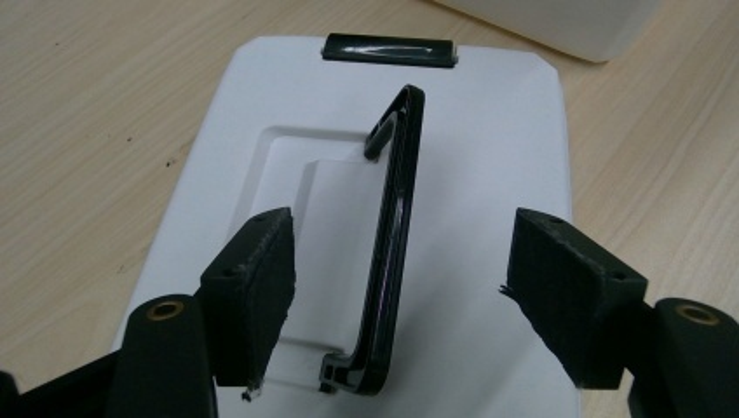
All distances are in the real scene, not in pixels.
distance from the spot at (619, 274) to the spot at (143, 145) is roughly 24.0cm
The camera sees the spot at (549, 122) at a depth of 17.4cm.
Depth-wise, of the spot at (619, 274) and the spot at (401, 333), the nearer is the spot at (619, 274).
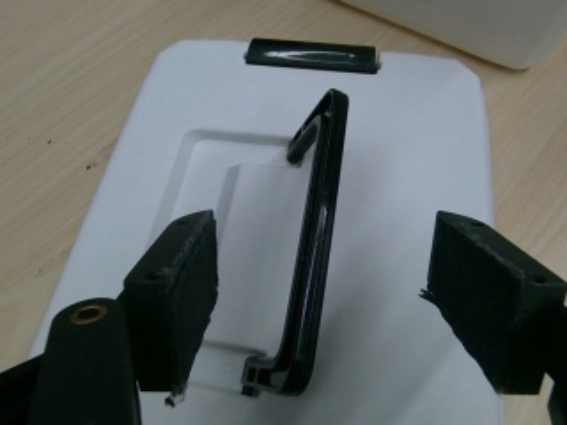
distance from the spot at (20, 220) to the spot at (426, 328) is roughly 21.0cm
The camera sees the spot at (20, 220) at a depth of 20.8cm.
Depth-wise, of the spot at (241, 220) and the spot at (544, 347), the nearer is the spot at (544, 347).
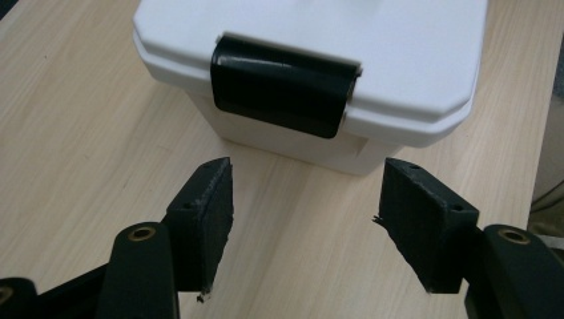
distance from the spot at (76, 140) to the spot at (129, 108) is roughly 6.1cm
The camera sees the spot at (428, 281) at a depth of 7.6cm.
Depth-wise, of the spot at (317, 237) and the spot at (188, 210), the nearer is the spot at (188, 210).
